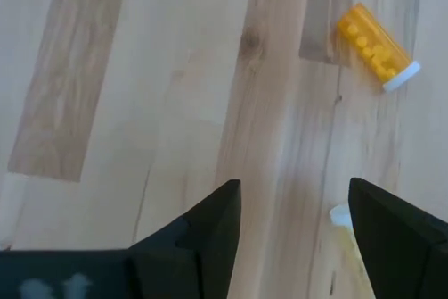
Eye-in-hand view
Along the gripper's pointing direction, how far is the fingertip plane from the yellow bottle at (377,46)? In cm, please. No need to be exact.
12 cm.
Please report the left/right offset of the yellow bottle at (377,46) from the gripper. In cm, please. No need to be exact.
Right: 7 cm.
